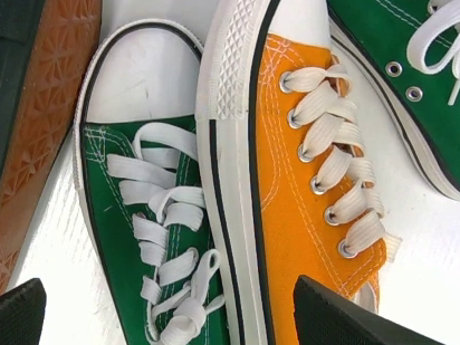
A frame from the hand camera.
1. To blur out the brown sole for privacy, which half of the image should I blur, left or right?
left
2. In the image, which direction should the brown sole be nudged to increase its distance from the orange shoe at pixel x=294, y=204, right or left?
left
3. From the camera's perspective, is 'to the right of the green shoe at pixel x=137, y=179' a wrong description of where the orange shoe at pixel x=294, y=204 is?
no
4. If the items were listed from top to bottom as they appear in the image, would the green shoe at pixel x=137, y=179 come after the brown sole?
yes
5. To approach the green shoe at pixel x=137, y=179, should a gripper at the image's centre head left or right in the picture?
left
